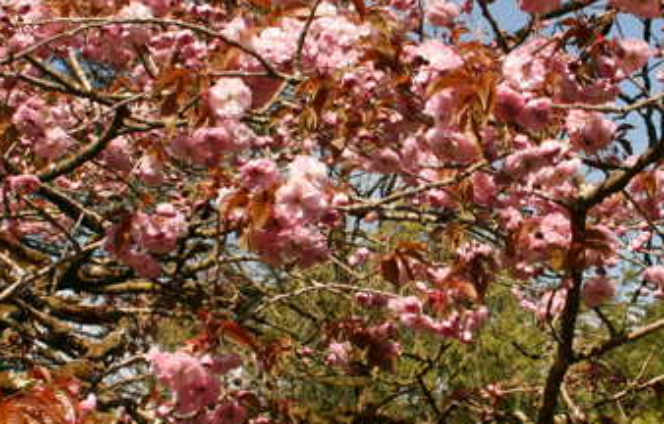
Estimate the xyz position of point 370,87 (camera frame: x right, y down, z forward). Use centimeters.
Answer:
(7, -23, 183)

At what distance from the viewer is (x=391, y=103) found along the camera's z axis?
1.81 m

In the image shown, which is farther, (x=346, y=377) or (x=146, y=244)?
(x=346, y=377)

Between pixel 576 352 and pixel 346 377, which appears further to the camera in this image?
pixel 346 377

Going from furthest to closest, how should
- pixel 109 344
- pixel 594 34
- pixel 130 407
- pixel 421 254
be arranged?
pixel 109 344
pixel 130 407
pixel 421 254
pixel 594 34

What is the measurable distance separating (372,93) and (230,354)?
592 millimetres

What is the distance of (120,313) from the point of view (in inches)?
113

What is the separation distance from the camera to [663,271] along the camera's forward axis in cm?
243

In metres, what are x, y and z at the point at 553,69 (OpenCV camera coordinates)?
(0.42, -0.27, 1.83)

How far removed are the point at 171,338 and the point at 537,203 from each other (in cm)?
290

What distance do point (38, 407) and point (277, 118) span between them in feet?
2.92

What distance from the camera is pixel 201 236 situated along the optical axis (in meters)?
2.38

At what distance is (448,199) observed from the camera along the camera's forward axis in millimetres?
2198

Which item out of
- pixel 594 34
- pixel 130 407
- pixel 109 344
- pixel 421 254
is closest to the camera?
pixel 594 34

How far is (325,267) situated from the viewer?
4.67 meters

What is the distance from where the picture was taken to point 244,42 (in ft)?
6.50

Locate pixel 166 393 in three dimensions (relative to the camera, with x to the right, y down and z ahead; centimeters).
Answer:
(-40, 45, 251)

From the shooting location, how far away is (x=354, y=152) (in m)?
2.21

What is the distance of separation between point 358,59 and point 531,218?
0.50 metres

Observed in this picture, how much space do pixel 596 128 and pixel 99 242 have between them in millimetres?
1180

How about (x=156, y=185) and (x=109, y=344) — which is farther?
(x=109, y=344)

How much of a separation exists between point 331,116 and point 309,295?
8.59 feet

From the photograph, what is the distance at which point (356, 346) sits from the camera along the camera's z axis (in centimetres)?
267
